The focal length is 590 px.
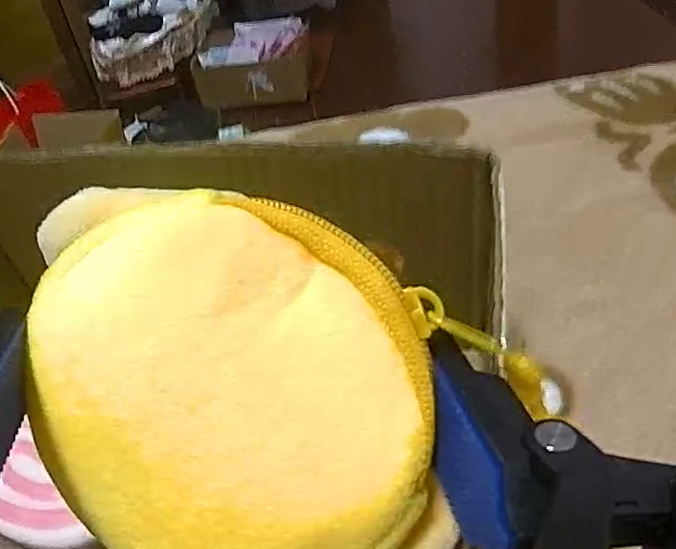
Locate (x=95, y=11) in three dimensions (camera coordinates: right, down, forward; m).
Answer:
(-0.556, -0.606, 1.193)

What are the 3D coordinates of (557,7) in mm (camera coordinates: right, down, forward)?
(630, -683, 1418)

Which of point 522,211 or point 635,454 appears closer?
point 635,454

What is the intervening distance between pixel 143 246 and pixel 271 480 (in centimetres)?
4.7

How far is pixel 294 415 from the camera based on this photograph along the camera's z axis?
3.86 inches

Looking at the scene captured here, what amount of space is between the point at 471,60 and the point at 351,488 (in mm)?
1333

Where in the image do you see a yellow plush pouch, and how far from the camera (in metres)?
(221, 409), 0.097 metres

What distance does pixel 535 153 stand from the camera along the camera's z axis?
0.329 meters

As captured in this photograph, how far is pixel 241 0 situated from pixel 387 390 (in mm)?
1445

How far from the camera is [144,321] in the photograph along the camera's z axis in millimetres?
99

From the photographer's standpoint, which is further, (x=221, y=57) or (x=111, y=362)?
(x=221, y=57)

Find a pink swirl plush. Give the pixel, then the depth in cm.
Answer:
[20,505], 17.1 cm

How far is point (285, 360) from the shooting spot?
0.101 m

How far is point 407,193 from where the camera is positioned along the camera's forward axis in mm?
194

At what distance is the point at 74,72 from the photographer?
1234mm

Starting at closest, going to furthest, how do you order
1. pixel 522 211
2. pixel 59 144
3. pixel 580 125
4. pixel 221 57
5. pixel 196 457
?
pixel 196 457
pixel 522 211
pixel 580 125
pixel 59 144
pixel 221 57

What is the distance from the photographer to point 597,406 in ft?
0.735

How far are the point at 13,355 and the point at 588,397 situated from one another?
213 mm

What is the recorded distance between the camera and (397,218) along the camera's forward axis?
20.2cm

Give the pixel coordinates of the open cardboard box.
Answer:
[221, 179]
